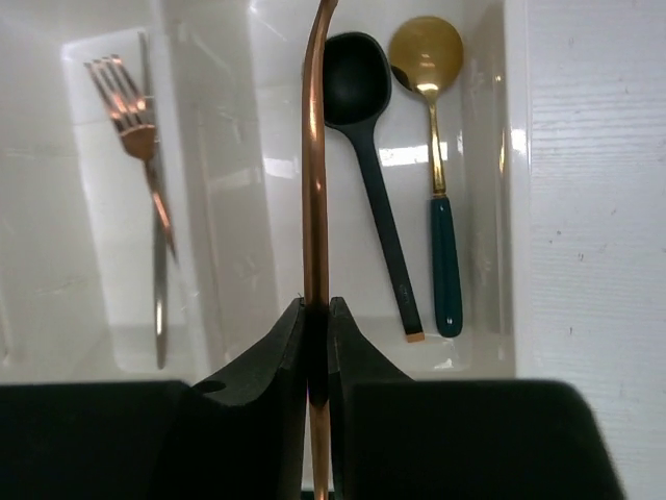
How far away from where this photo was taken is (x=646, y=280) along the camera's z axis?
23.0cm

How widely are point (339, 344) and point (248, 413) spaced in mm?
56

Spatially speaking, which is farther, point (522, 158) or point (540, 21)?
point (540, 21)

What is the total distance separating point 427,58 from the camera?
22.0cm

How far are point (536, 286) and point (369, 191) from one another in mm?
114

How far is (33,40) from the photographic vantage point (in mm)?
256

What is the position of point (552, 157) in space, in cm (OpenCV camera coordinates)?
(12.2, -5.3, 23.0)

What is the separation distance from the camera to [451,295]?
0.237m

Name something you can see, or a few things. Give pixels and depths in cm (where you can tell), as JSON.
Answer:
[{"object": "black spoon", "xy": [359, 84], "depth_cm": 21.5}, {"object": "copper fork", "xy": [130, 125], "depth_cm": 26.3}, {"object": "green handle", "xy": [445, 271], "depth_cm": 23.5}, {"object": "copper utensil", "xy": [310, 177]}]

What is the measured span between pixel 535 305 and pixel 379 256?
97 mm

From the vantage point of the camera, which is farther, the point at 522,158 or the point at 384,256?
the point at 384,256

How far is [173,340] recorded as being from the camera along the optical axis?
295 millimetres

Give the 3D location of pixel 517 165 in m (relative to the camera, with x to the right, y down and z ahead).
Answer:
(0.067, -0.032, 0.150)

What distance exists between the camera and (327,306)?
13.0 centimetres

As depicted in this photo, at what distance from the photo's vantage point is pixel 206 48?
194 millimetres

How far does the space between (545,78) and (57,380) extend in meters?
0.347

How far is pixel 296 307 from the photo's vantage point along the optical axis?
13.0 cm
